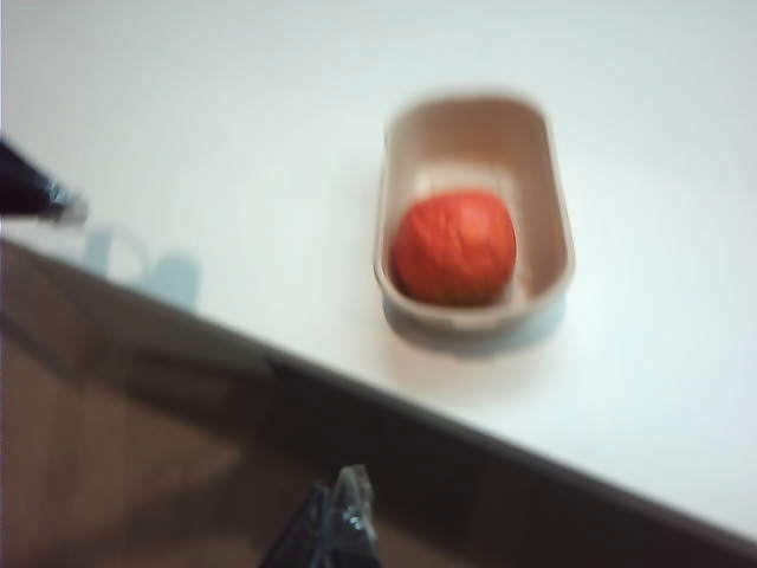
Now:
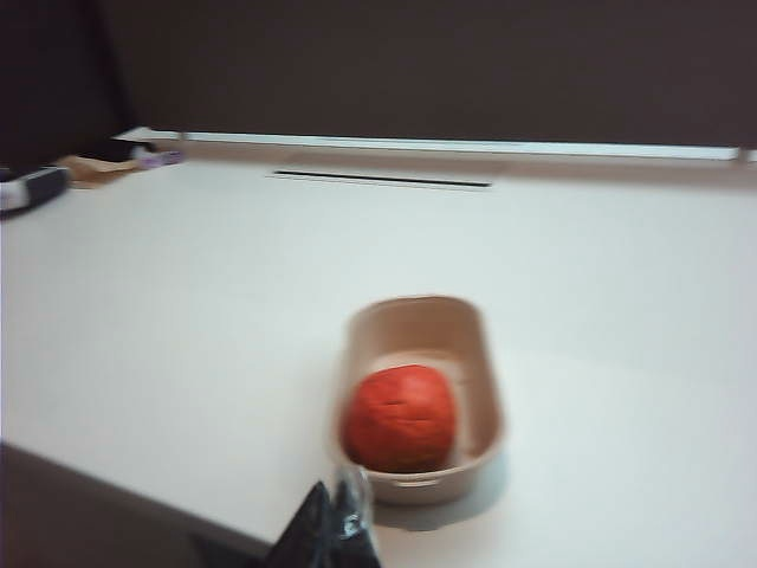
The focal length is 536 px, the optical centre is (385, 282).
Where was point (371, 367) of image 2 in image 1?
[417, 182]
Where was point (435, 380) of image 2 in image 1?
[492, 208]
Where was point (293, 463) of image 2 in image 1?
[337, 284]
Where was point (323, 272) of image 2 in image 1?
[358, 61]
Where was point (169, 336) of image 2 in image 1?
[192, 138]
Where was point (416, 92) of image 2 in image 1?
out of view
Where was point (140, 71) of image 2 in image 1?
out of view
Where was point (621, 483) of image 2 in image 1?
[685, 318]
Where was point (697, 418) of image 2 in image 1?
out of view
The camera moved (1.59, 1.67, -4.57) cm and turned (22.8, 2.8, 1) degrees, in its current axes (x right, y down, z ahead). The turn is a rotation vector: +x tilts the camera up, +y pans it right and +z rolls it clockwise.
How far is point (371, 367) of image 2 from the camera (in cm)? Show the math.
Same point in image 1: (417, 182)
Lens distortion: small
Corrected for the turn = (417, 182) rotated by (-22.8, -2.8, -1) degrees = (391, 398)
Parallax in y = 398 - 367 = 31 px
Pixels from centre = 398 - 282 = 116 px
Depth = (focal length * move down - pixels from centre * move ahead) / parallax = (536 * 1.67 - 116 * (-4.57)) / 31 = (895.12 - (-530.12)) / 31 = 1425.24 / 31 = 46.0 cm
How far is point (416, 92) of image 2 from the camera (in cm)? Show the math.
Same point in image 1: out of view, so can't triangulate
Depth ~ 86.6 cm
